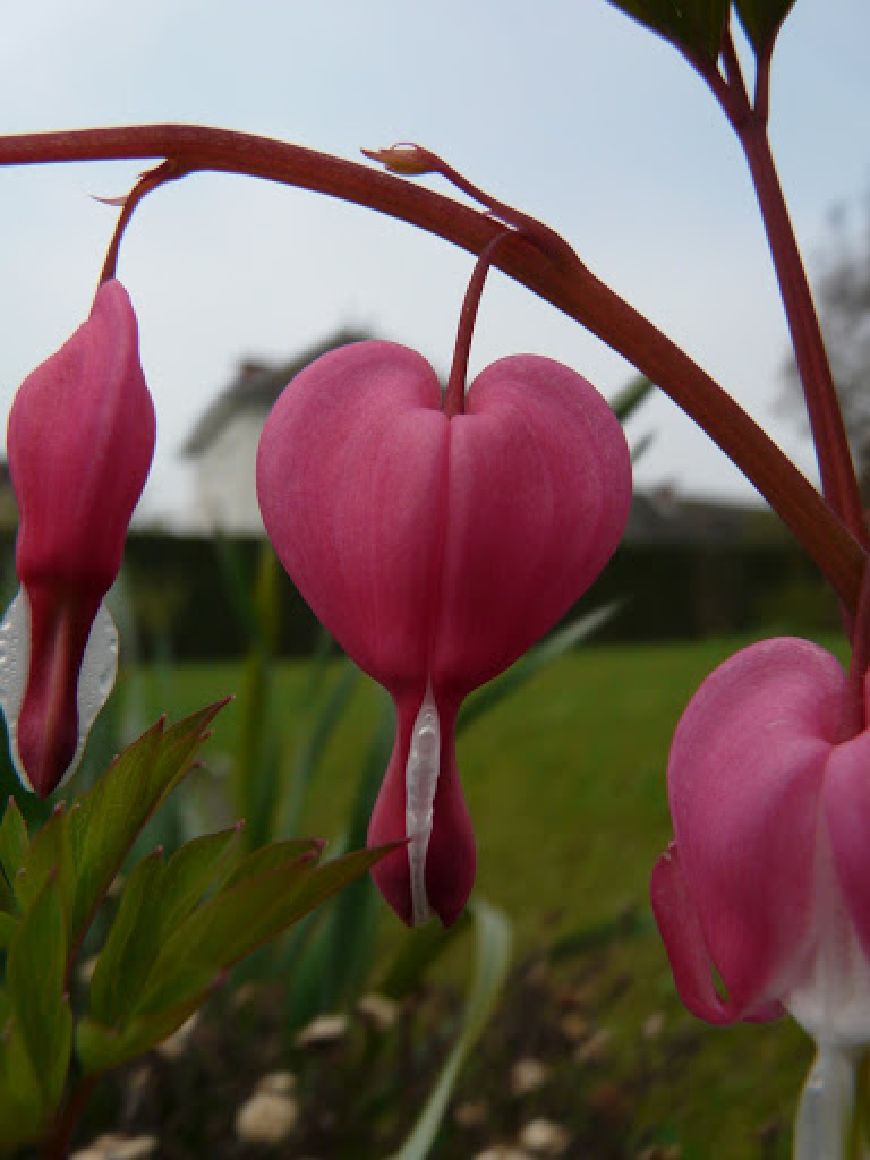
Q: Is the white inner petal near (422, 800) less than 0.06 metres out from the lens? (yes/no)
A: No.
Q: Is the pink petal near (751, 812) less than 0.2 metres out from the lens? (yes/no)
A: Yes.
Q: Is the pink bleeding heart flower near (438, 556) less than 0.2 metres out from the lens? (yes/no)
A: Yes.
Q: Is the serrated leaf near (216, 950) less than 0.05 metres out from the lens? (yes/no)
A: No.
